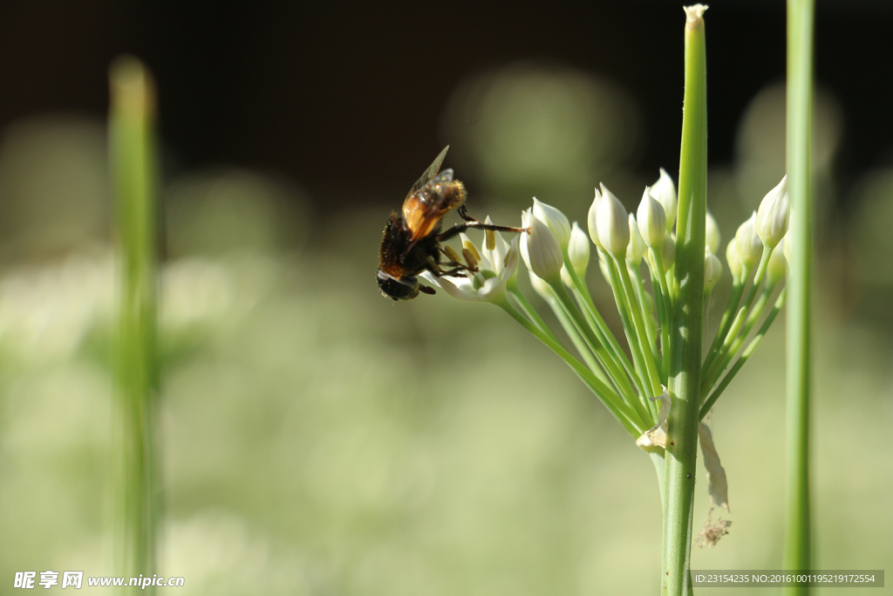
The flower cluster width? Around 3.1 cm.
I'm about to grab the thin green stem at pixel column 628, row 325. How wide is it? Around 0.1 cm.
